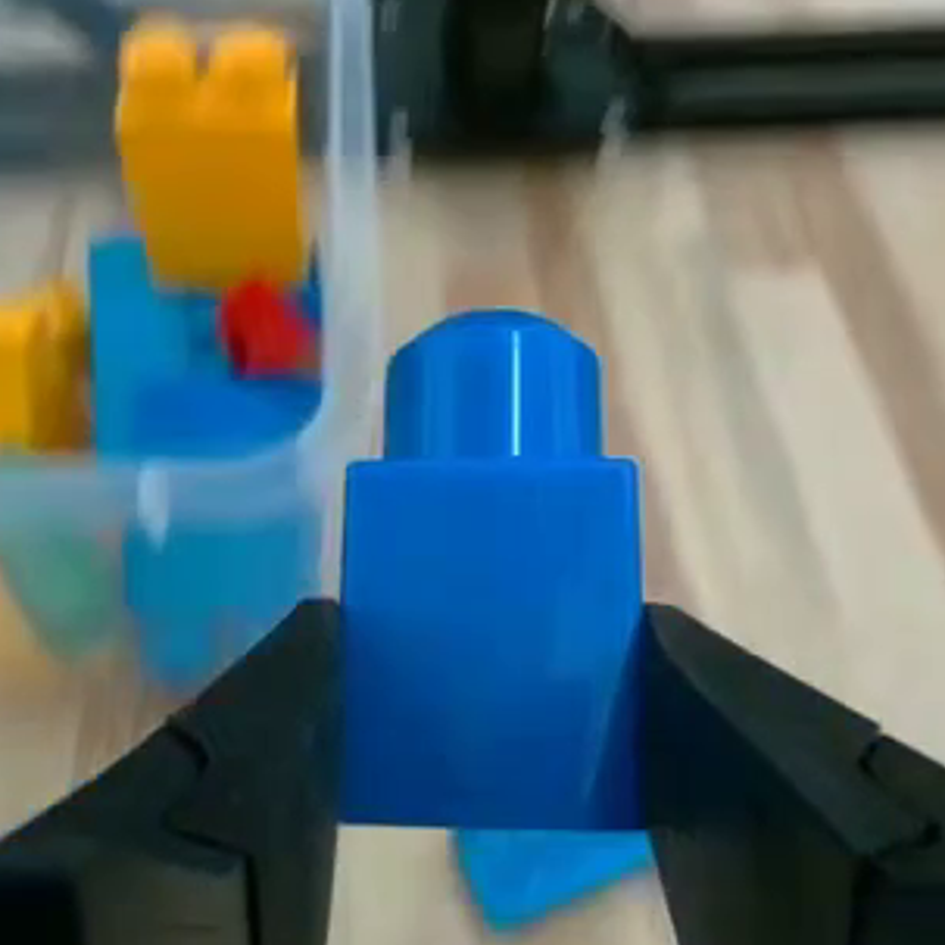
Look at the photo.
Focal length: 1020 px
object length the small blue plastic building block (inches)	2.1
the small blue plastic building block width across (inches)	1.1
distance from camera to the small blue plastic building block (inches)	4.0
